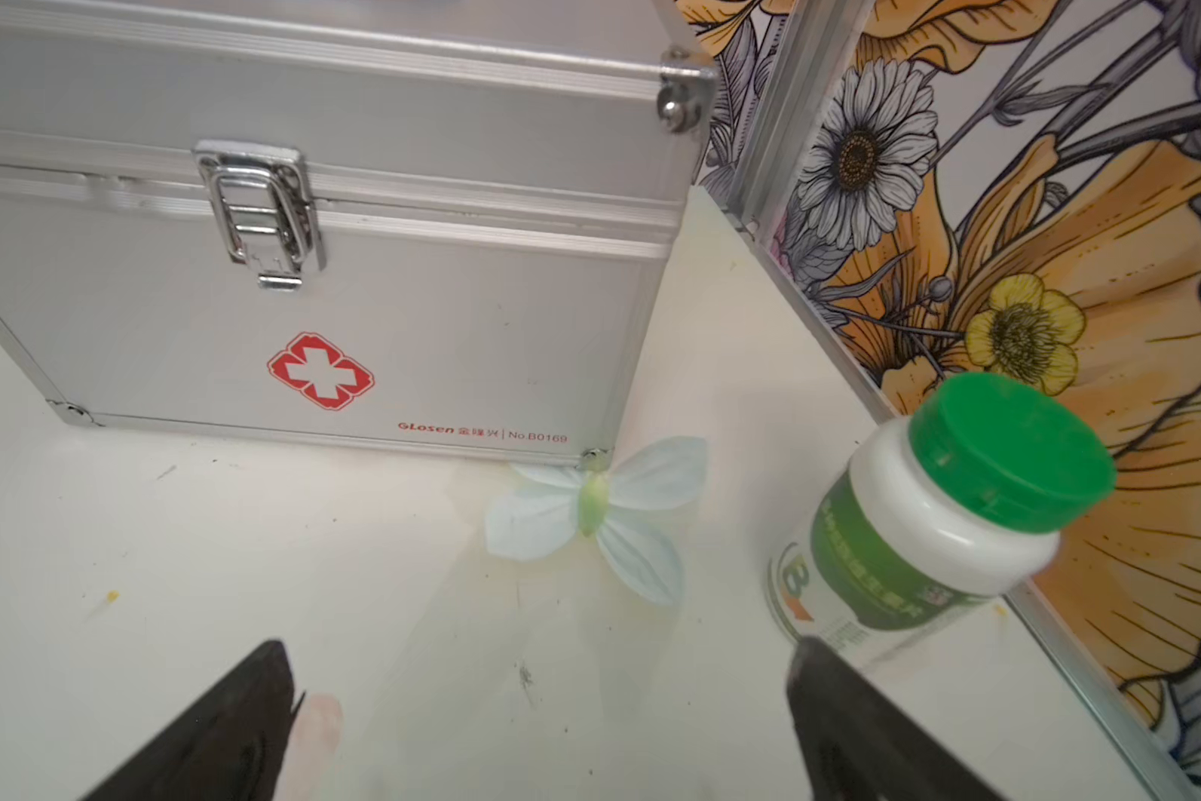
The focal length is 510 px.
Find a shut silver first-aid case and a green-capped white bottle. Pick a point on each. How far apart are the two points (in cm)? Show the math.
Shut silver first-aid case: at (268, 210), depth ≈ 15.4 cm
Green-capped white bottle: at (939, 523), depth ≈ 13.7 cm
Difference in the image plane ≈ 20.9 cm
Depth difference = 15.4 − 13.7 = 1.7 cm
Straight-line distance = √(difference in the image plane² + depth difference²) = √(20.9² + 1.7²) = 21.0 cm
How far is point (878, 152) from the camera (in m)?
0.37
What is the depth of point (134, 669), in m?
0.17
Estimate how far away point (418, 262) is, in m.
0.17
